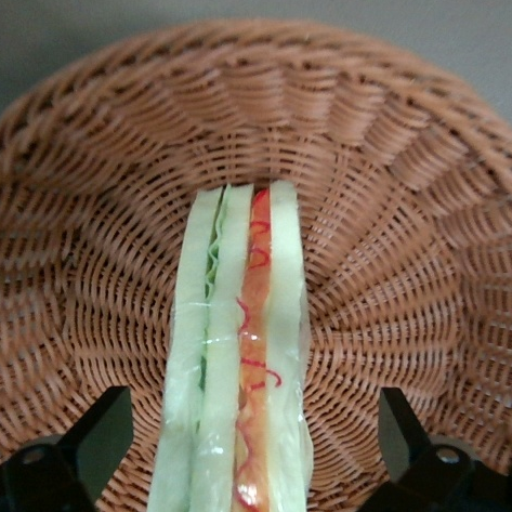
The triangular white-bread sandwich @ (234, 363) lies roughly 2 cm from the fingertips.
